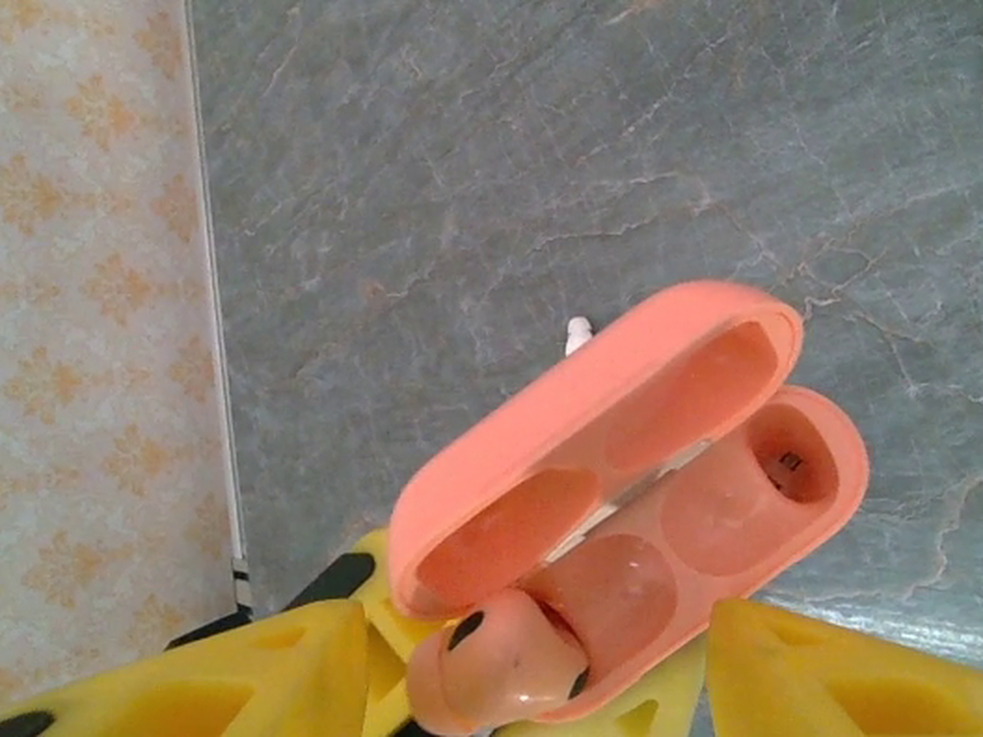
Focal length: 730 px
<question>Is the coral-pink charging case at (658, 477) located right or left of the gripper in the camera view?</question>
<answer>right</answer>
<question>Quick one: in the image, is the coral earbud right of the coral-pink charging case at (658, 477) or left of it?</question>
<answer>left</answer>
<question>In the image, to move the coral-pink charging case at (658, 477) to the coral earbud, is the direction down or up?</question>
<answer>down</answer>
